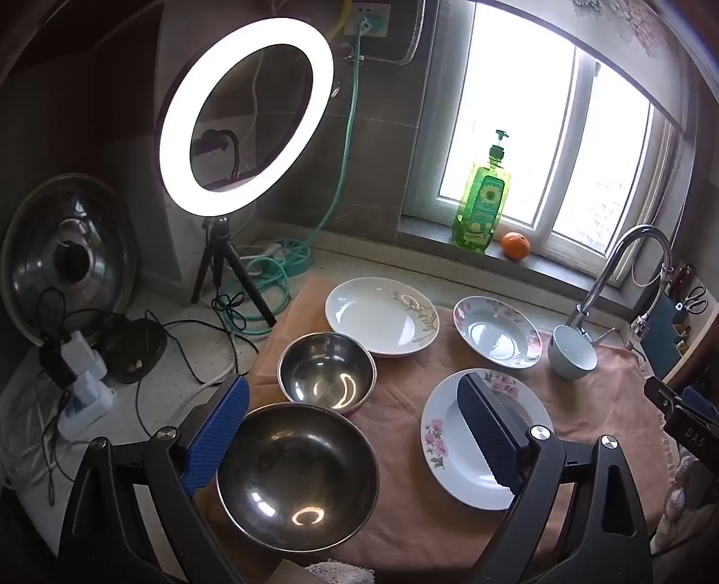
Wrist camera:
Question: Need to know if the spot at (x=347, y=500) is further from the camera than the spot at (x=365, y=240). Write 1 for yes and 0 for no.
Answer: 0

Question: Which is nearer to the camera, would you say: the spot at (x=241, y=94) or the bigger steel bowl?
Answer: the bigger steel bowl

